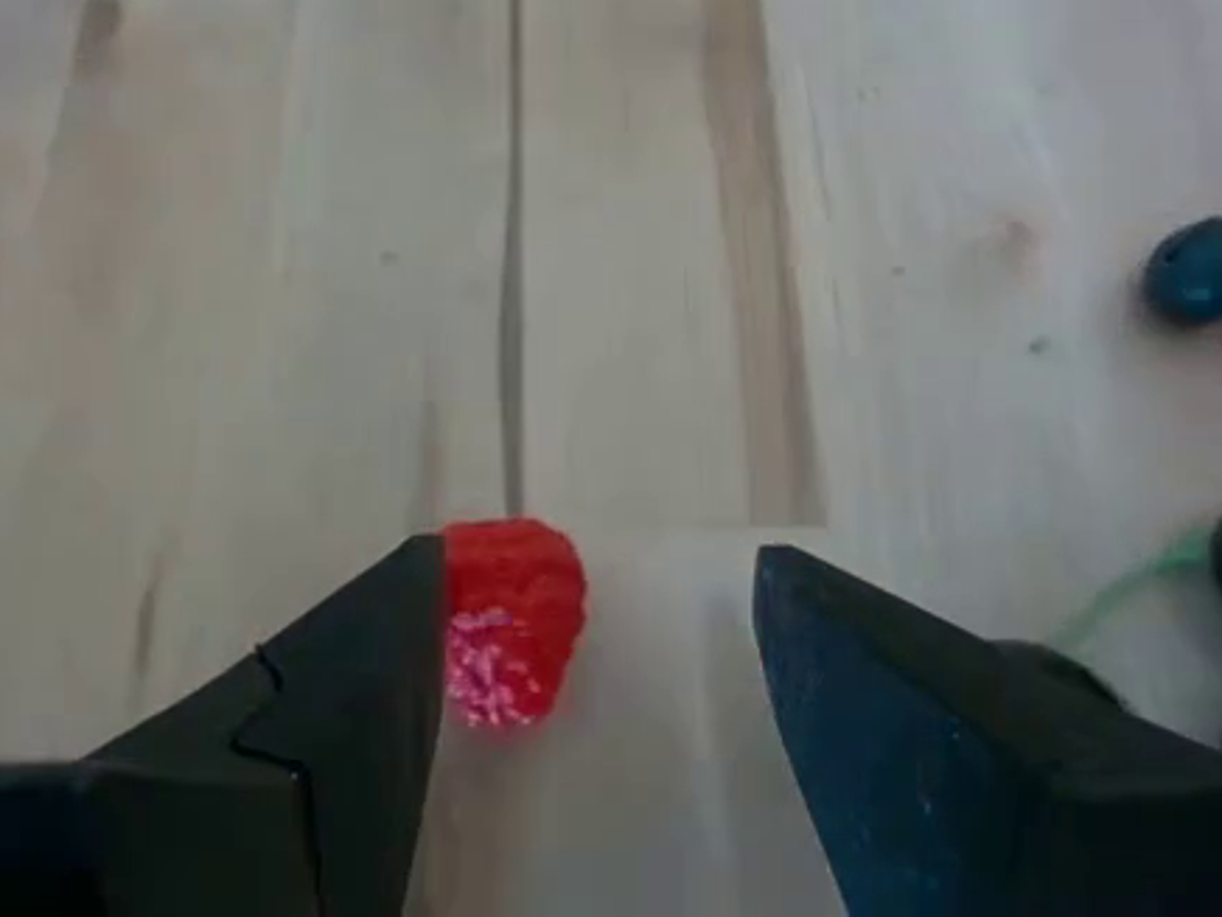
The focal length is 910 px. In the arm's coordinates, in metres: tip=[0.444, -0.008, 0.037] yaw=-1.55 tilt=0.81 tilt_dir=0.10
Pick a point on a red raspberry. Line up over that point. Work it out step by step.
Red raspberry: pixel (511, 621)
Going straight down, the gripper lands at: (605, 619)
Error right in the image: about -0.011 m
Error up in the image: about -0.004 m
Image right, in the arm's axes = (cos(yaw), sin(yaw)) = (cos(-1.55), sin(-1.55)) = (0.021, -1.000)
Image up, in the arm's axes = (-sin(yaw), cos(yaw)) = (1.000, 0.021)
Move = error right * image right + error up * image up = -0.011 * (0.021, -1.000) + (-0.004) * (1.000, 0.021) = (-0.004, 0.011) m
Target = tip + move = (0.444, -0.008) + (-0.004, 0.011) = (0.440, 0.003) m
Distance to move = sqrt((-0.004)^2 + 0.011^2) = 0.012 m
Lined up to begin with (within 0.02 m)? 0.012 < 0.02, so yes
